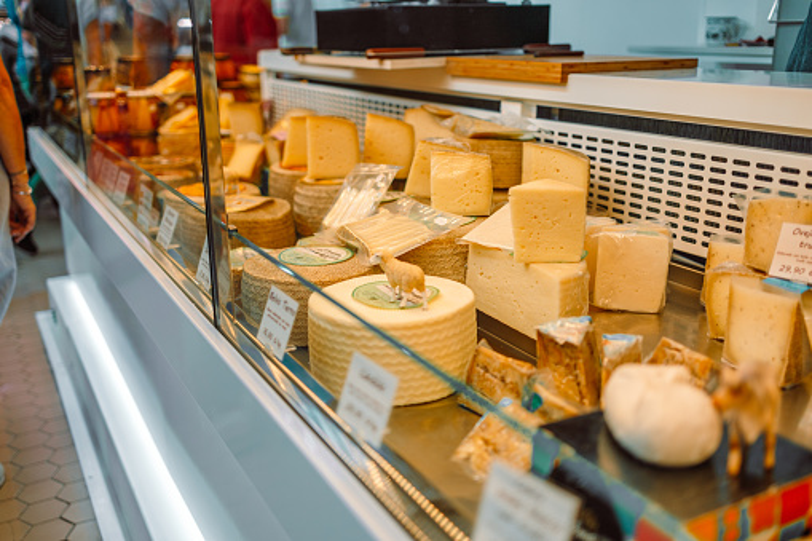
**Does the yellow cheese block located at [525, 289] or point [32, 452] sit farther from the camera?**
Point [32, 452], it's more distant.

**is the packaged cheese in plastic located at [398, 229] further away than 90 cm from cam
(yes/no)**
yes

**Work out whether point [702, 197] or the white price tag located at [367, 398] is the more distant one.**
Point [702, 197], by depth.

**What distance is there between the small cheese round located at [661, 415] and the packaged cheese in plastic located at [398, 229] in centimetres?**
About 76 cm.

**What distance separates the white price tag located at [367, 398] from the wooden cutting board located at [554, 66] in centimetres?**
Looks like 90 cm.

